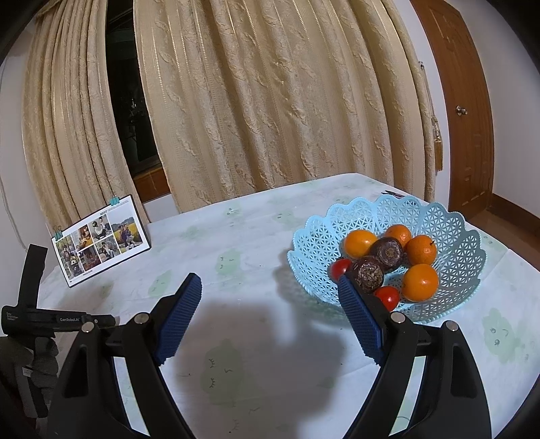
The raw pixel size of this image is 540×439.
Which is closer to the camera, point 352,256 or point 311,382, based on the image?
point 311,382

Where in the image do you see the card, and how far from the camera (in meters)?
(101,243), 0.393 meters

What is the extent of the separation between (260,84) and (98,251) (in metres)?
0.759

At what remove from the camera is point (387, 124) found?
28.86 inches

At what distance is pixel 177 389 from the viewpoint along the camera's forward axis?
0.132m

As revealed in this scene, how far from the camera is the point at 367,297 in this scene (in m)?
0.084

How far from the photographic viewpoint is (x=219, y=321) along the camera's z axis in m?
0.211

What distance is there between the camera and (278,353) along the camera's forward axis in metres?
0.159

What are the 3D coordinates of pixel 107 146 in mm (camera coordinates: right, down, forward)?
(-604, -282, 572)

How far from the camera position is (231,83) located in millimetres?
631

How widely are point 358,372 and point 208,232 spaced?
1.291 feet

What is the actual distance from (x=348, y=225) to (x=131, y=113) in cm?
103.5

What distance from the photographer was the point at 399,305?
15.7cm

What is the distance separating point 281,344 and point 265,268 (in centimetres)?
12.8

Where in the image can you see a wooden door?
[466, 118]

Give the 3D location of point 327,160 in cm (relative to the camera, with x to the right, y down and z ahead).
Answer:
(24.5, -25.3, 81.1)

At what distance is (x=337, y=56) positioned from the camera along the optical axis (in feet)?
1.870

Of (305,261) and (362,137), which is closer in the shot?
(305,261)

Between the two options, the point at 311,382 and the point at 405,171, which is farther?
the point at 405,171

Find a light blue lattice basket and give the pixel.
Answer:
[466, 243]
